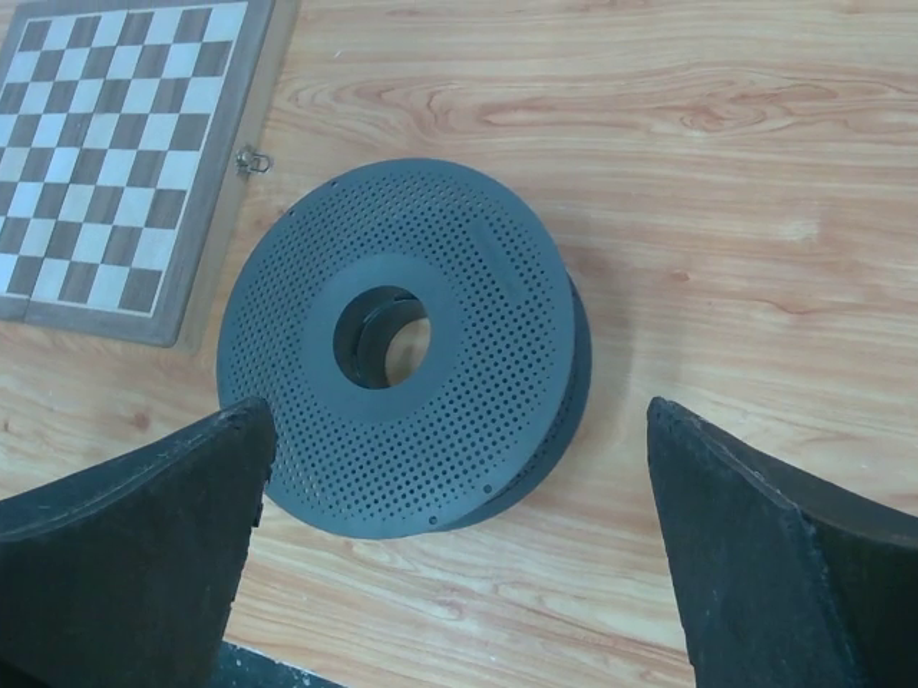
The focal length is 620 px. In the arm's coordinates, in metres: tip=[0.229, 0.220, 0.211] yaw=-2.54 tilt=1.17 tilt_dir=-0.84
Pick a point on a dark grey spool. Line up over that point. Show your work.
Dark grey spool: at (409, 242)
Where the gripper would land: (578, 469)
Error right in the image ≈ -0.073 m
Error up in the image ≈ 0.113 m
Image right, in the arm's axes = (cos(yaw), sin(yaw)) = (cos(-2.54), sin(-2.54)) = (-0.824, -0.566)
Image up, in the arm's axes = (-sin(yaw), cos(yaw)) = (0.566, -0.824)
Move = error right × image right + error up × image up = -0.073 × (-0.824, -0.566) + 0.113 × (0.566, -0.824) = (0.124, -0.052) m
Goal = tip + move = (0.229, 0.220) + (0.124, -0.052) = (0.353, 0.168) m
Distance to move = √(0.124² + (-0.052)²) = 0.134 m
Lined up already (within 0.02 m)? 0.134 ≥ 0.02, so no
